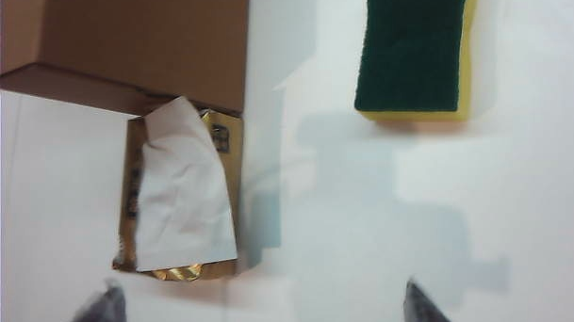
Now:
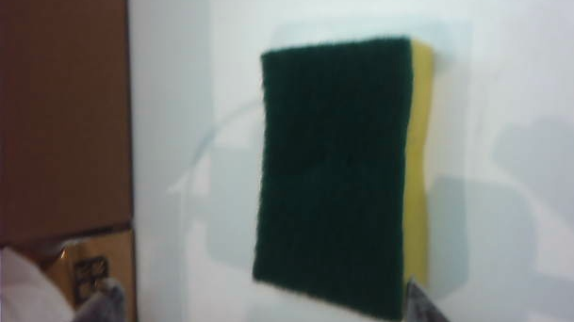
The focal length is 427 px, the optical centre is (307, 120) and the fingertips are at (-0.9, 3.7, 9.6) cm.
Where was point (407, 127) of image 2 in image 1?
[463, 5]
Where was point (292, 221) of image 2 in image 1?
[383, 71]
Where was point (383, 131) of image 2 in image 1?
[448, 8]
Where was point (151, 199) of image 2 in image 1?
[258, 97]
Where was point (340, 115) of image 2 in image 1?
[420, 3]
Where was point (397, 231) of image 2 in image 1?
[455, 62]
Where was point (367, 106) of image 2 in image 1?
out of view
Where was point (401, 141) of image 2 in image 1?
[460, 11]
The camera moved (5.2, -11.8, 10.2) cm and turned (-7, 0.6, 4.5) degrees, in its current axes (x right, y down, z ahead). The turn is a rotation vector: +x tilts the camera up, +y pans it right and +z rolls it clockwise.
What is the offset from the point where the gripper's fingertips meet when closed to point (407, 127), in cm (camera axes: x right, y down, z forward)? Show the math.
Same point in image 1: (463, 5)
Lens distortion: small
Corrected for the turn = (463, 5) rotated by (7, -0.6, -4.5) degrees = (453, -65)
Disparity in y = -65 − 127 = -192 px
Pixels from centre = -65 − 120 = -185 px
Depth = (focal length × move down − pixels from centre × move ahead) / disparity = (427 × (-11.8) − (-185) × 10.2) / (-192) = (-5038.6 − (-1887)) / (-192) = -3151.6 / (-192) = 16.4 cm
Right of the camera = (x − centre x) × depth / focal length = (407 − 307) × 16.4 / 427 = 3.8 cm
Down from the camera = (y − centre y) × depth / focal length = (127 − 120) × 16.4 / 427 = 0.3 cm
Offset = (right, down, depth) − fingertips = (3.8, 0.3, 16.4) − (-0.9, 3.7, 9.6) = (4.7, -3.4, 6.8) cm
Would closing now pinch that exact spot? no
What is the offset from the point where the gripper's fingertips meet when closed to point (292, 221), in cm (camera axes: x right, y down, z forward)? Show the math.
Same point in image 1: (383, 71)
Lens distortion: small
Corrected for the turn = (383, 71) rotated by (7, -0.6, -4.5) degrees = (374, 11)
Disparity in y = 11 − 221 = -210 px
Pixels from centre = 11 − 120 = -109 px
Depth = (focal length × move down − pixels from centre × move ahead) / disparity = (427 × (-11.8) − (-109) × 10.2) / (-210) = (-5038.6 − (-1111.8)) / (-210) = -3926.8 / (-210) = 18.7 cm
Right of the camera = (x − centre x) × depth / focal length = (292 − 307) × 18.7 / 427 = -0.7 cm
Down from the camera = (y − centre y) × depth / focal length = (221 − 120) × 18.7 / 427 = 4.4 cm
Offset = (right, down, depth) − fingertips = (-0.7, 4.4, 18.7) − (-0.9, 3.7, 9.6) = (0.2, 0.7, 9.1) cm
Would closing now pinch that exact spot? no
